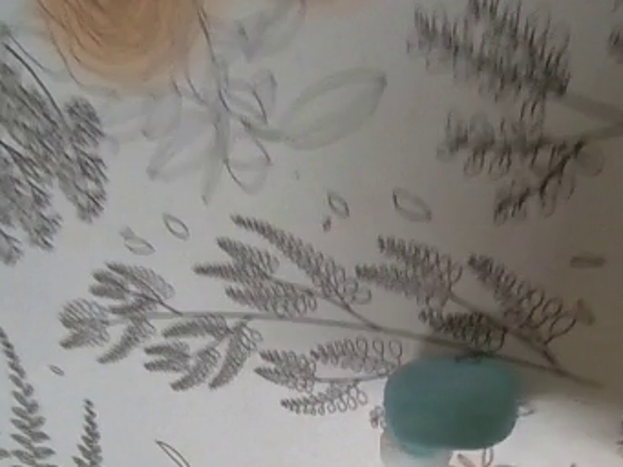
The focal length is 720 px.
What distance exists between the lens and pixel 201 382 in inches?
5.65

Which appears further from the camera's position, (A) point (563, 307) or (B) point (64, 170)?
(B) point (64, 170)

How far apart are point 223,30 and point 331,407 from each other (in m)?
0.069

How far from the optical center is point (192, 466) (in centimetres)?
14.8

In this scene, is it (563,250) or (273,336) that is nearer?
(563,250)

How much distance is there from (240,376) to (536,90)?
76 mm

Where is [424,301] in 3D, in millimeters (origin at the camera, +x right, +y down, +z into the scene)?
(19, 11, 117)

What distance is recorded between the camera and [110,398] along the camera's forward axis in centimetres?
15.7

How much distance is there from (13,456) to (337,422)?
3.53 inches

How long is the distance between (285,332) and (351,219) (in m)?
0.026

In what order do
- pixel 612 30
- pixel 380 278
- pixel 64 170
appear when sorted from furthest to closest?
pixel 64 170 → pixel 380 278 → pixel 612 30

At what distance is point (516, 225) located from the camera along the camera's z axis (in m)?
0.108

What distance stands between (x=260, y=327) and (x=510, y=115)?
0.060 metres

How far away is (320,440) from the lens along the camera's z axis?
13.2cm

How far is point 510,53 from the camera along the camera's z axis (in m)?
0.105

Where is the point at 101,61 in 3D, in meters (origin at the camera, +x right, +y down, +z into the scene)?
(-0.038, -0.031, 0.142)

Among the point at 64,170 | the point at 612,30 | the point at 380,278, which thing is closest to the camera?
the point at 612,30

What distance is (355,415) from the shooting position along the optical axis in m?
0.127

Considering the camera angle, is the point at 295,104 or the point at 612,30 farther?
the point at 295,104

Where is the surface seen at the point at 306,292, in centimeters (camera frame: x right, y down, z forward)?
(-0.1, 1.1, 12.8)

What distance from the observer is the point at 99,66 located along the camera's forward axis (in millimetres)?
143

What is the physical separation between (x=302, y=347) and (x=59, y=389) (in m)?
0.064

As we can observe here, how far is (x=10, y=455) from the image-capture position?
176 millimetres
